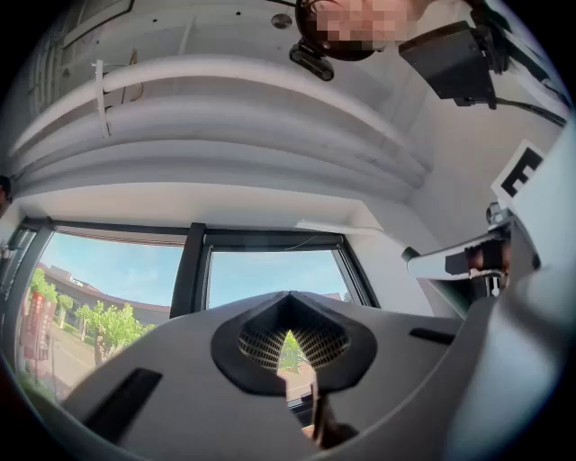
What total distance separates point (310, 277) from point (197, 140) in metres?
1.009

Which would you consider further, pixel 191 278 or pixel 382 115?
pixel 382 115

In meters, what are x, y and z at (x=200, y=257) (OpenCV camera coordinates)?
(-0.389, 0.142, 0.553)

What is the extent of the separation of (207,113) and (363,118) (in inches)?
31.95

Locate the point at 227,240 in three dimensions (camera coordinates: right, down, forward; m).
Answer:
(-0.291, 0.070, 0.643)

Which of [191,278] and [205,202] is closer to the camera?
[191,278]

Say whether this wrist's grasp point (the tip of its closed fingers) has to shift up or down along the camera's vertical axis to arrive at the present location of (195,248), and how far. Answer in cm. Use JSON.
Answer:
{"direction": "down", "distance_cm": 4.8}

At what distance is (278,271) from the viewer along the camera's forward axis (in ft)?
2.647

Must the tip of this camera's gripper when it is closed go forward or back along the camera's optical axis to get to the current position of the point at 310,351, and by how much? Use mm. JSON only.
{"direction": "back", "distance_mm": 30}

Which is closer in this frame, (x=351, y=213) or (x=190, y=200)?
(x=190, y=200)

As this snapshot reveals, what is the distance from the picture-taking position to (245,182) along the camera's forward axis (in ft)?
1.836

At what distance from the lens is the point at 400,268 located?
50.9 centimetres

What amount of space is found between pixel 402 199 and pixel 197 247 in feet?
5.191

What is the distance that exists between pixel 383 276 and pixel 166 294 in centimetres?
109.8

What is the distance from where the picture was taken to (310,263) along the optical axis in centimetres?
90.7

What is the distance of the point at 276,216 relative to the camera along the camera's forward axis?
734 mm

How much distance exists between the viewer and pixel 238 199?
23.71 inches

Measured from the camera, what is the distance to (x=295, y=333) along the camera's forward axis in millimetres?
95

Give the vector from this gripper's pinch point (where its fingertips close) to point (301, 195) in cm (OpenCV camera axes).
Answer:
(7.0, -20.6, 54.6)

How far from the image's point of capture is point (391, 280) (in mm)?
541

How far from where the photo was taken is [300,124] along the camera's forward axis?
58.9 centimetres

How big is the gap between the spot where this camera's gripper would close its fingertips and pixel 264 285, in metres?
0.693

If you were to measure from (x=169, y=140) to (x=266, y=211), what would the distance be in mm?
624

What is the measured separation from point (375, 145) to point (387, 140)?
0.355ft

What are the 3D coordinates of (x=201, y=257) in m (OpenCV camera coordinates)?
(-0.390, 0.139, 0.561)
